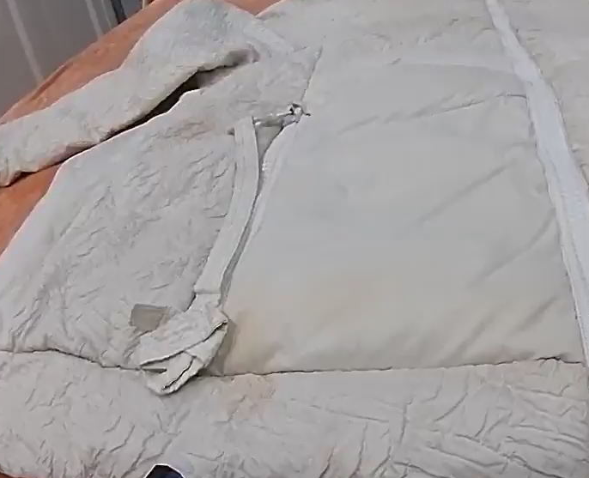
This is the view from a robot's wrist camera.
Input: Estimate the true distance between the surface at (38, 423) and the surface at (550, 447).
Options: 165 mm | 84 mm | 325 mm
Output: 165 mm
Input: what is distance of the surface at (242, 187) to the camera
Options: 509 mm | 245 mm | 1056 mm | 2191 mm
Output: 245 mm
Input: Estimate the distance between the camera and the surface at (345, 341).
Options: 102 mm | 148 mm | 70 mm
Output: 148 mm
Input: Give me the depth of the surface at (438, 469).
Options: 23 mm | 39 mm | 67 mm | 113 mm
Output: 113 mm
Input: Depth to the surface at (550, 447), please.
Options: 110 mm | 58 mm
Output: 110 mm
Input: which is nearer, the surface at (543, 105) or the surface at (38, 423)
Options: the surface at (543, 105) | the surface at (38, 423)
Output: the surface at (38, 423)
